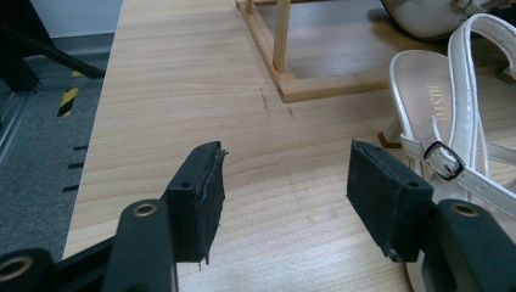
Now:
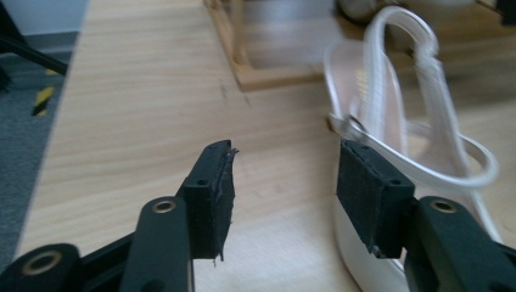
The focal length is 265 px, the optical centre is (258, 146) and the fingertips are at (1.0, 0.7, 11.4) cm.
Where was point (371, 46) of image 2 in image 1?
[455, 58]
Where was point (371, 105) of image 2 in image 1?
[457, 127]
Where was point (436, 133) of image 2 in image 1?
out of view
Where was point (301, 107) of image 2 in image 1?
[349, 120]
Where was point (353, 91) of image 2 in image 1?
[428, 110]
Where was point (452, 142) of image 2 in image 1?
out of view
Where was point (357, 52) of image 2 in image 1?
[428, 64]
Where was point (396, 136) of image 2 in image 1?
[481, 161]
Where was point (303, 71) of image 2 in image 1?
[349, 80]
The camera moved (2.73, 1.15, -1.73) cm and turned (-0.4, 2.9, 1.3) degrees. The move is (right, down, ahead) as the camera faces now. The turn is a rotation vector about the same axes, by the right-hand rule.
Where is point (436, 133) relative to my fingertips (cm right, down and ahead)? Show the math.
Match in image 1: out of view, so can't triangulate
Estimated depth: about 16.1 cm
Right of the camera = (x - centre x) * depth / focal length = (436 - 258) * 16.1 / 265 = 10.8 cm
Down from the camera = (y - centre y) * depth / focal length = (133 - 146) * 16.1 / 265 = -0.8 cm
From the fingertips = (right, down, depth) - fingertips = (10.8, -0.8, 16.1) - (1.0, 0.7, 11.4) = (9.8, -1.5, 4.7) cm
Between the fingers? no
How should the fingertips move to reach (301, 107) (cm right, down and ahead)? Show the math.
Match in image 1: (349, 120)
Lens distortion: small
Without the rotation = (349, 120) rotated by (0.4, -2.9, -1.3) degrees = (334, 117)
Shift in x = 334 - 301 = 33 px
Pixels from centre = 334 - 258 = 76 px
Depth = (focal length * move right - pixels from centre * move ahead) / shift = (265 * 2.73 - 76 * (-1.73)) / 33 = (723.45 - (-131.48)) / 33 = 854.93 / 33 = 25.9 cm
Right of the camera = (x - centre x) * depth / focal length = (301 - 258) * 25.9 / 265 = 4.2 cm
Down from the camera = (y - centre y) * depth / focal length = (107 - 146) * 25.9 / 265 = -3.8 cm
From the fingertips = (right, down, depth) - fingertips = (4.2, -3.8, 25.9) - (1.0, 0.7, 11.4) = (3.2, -4.5, 14.5) cm
Between the fingers? no
